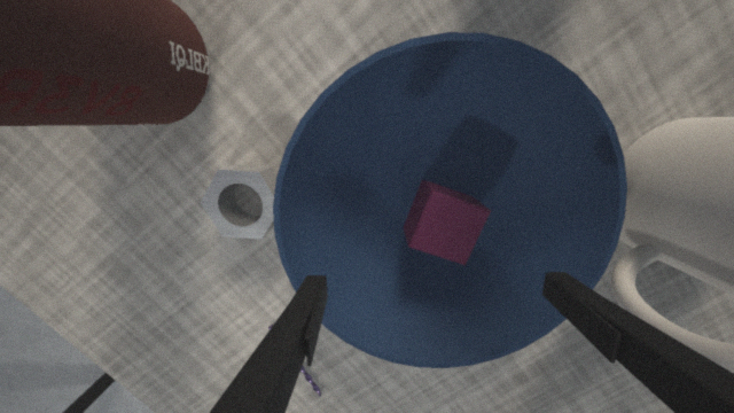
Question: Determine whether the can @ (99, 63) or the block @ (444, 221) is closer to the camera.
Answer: can

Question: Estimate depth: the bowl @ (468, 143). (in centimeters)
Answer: 16.8

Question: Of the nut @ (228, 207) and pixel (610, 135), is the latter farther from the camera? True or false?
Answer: False

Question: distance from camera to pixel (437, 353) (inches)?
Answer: 6.6

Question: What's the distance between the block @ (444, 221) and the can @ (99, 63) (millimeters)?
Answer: 147

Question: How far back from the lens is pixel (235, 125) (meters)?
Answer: 0.172

